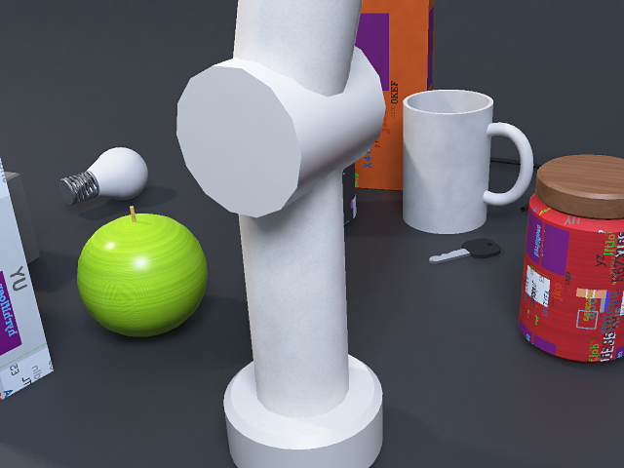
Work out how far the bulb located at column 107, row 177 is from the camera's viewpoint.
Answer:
Its depth is about 66.0 cm.
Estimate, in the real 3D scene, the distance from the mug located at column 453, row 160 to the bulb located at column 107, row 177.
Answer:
Around 30.9 cm, point to point.
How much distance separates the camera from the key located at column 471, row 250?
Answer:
Looks like 56.1 cm.
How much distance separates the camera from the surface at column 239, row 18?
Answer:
Roughly 27.8 cm from the viewpoint.
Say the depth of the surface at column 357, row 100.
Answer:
The camera is 29.8 cm from the surface at column 357, row 100.
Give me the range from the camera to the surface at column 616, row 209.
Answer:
Around 38.4 cm.
